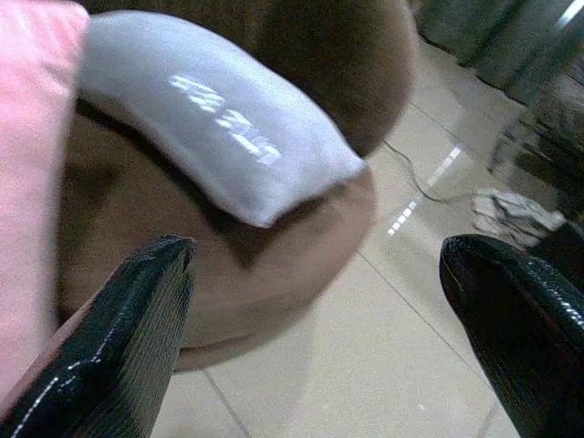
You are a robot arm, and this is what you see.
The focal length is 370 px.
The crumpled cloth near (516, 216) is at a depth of 136.3 cm.
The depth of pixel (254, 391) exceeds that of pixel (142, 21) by 28.7 cm.
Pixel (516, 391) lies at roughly 7.4 cm from the camera.
